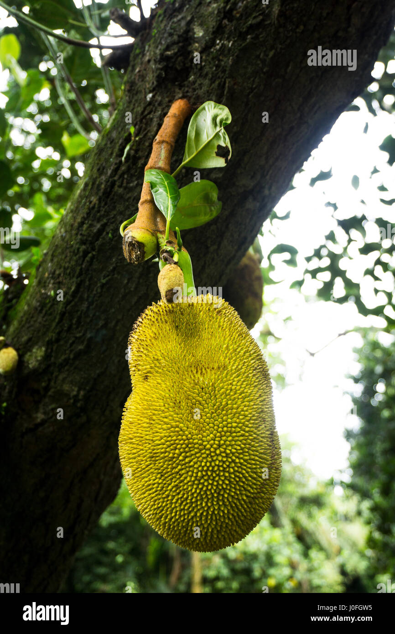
the jackfruit located at (199,424) camera range: 78.4 centimetres
true width of the broad green leaf located at (208,137): 7.2 centimetres
the jackfruit located at (199,424) longest dimension: 36.0 centimetres
the jackfruit located at (199,424) span across: 22.0 centimetres
longest side of the thick brown stem: 25.5 centimetres
camera-to-broad green leaf located at (208,137) distance: 94.4 centimetres
